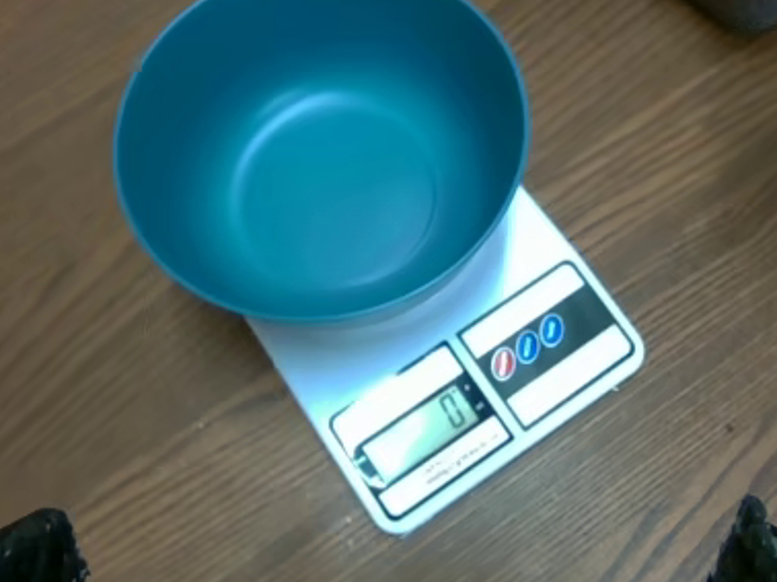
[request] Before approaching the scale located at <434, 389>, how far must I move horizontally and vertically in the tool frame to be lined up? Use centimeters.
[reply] Right 1.3 cm and down 9.8 cm
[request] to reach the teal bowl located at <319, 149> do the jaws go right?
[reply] Nope
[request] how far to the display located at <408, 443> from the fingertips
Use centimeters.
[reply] 21.4 cm
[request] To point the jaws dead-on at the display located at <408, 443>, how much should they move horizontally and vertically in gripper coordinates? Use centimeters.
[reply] Right 0.1 cm and down 11.7 cm
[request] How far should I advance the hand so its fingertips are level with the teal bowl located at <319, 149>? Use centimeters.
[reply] 26.5 cm
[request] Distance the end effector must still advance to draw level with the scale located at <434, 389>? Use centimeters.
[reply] 19.4 cm
